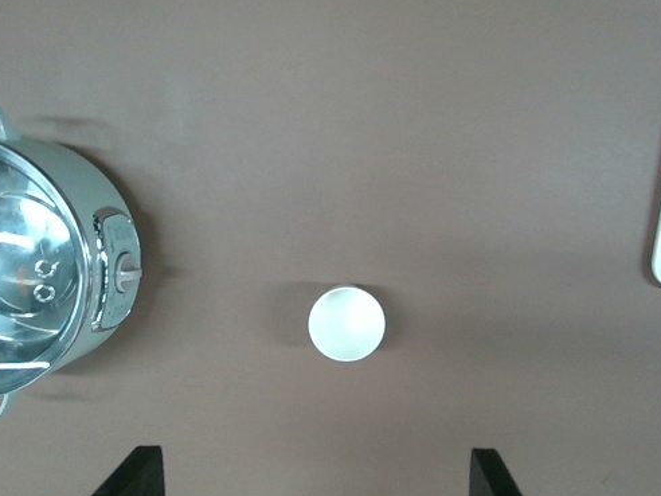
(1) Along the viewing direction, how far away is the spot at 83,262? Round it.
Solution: 47 centimeters
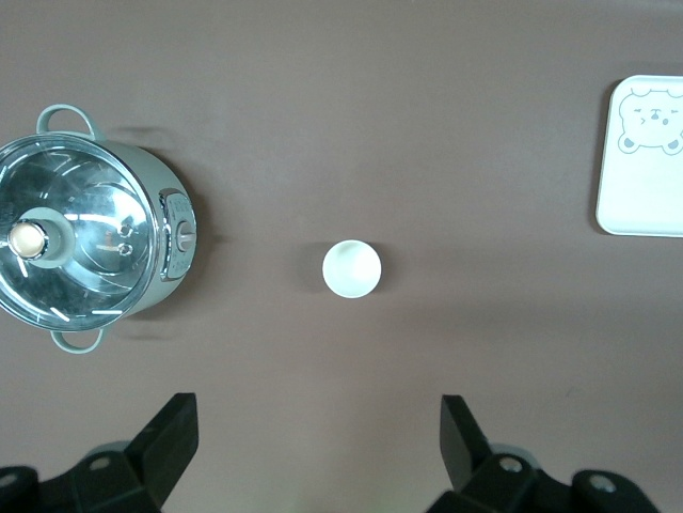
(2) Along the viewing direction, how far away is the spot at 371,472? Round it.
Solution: 68 centimeters
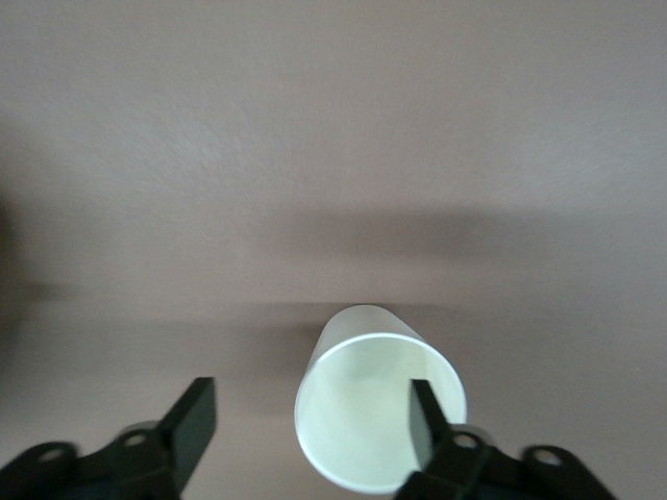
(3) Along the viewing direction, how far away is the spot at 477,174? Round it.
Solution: 25 centimeters
